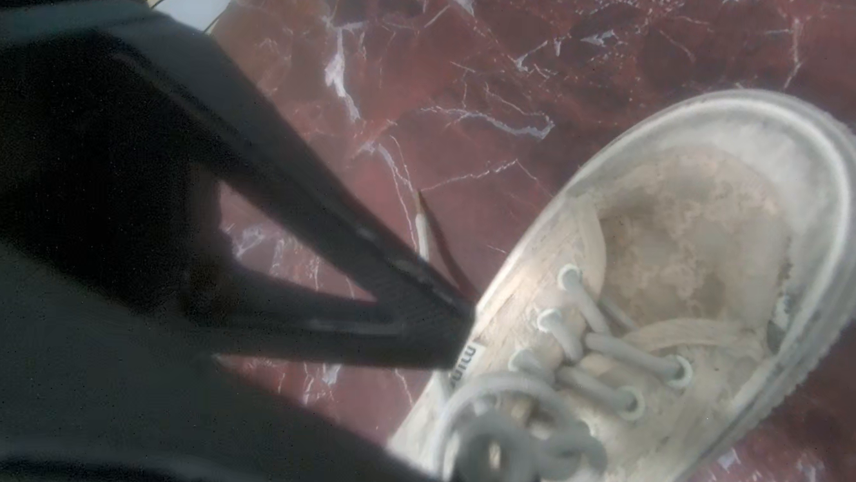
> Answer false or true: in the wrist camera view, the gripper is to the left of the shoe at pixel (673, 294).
true
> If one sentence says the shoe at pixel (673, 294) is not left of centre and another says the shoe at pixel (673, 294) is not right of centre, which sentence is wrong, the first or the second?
the second
